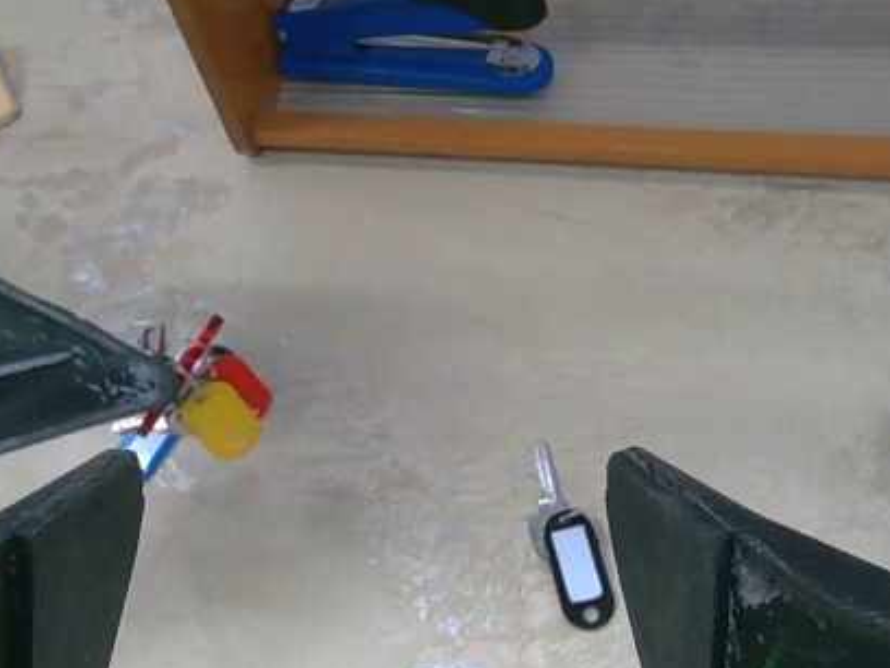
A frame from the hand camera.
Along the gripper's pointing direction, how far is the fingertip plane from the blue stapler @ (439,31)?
~33.5 cm.

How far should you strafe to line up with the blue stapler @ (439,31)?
Right by 3.3 cm.

